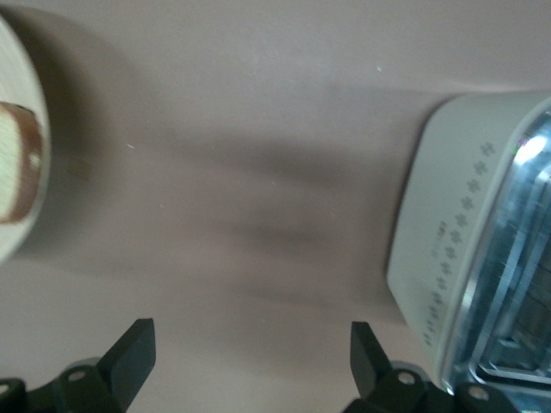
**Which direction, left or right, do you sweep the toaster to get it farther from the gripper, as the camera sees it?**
right

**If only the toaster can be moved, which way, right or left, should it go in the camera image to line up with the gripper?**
left

